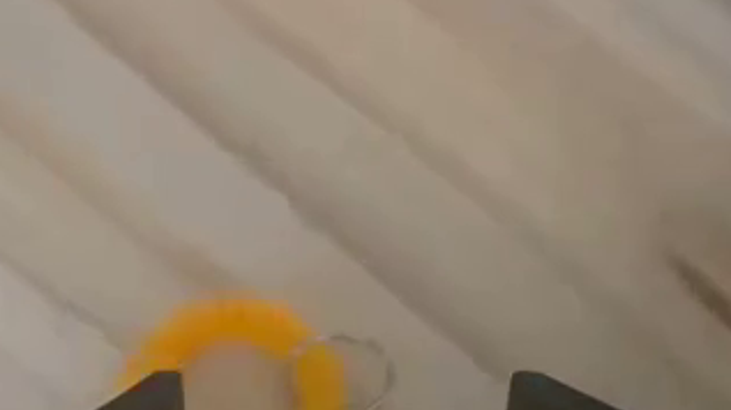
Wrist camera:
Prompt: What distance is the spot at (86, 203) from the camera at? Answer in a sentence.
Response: Along the camera's viewing axis, the spot at (86, 203) is 17.7 cm out.

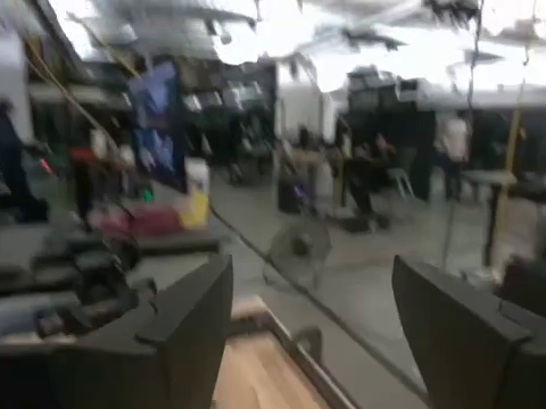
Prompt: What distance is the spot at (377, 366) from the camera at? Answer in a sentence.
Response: Along the camera's viewing axis, the spot at (377, 366) is 208.6 cm out.

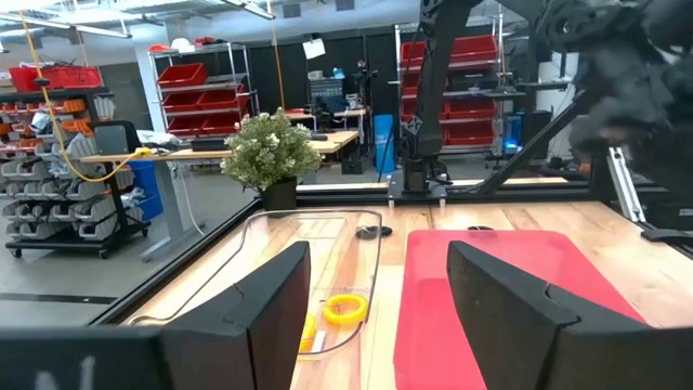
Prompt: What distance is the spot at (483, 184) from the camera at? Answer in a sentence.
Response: Along the camera's viewing axis, the spot at (483, 184) is 76.2 cm out.

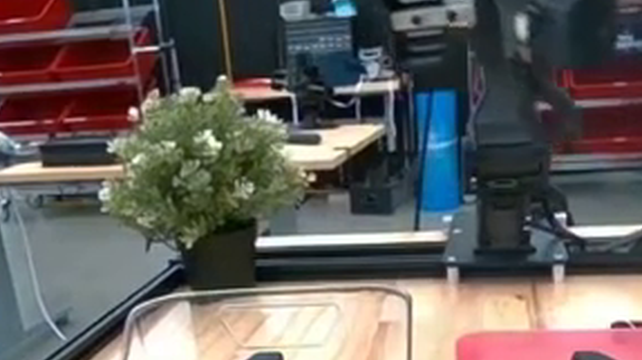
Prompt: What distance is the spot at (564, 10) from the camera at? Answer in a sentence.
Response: Along the camera's viewing axis, the spot at (564, 10) is 36.7 cm out.

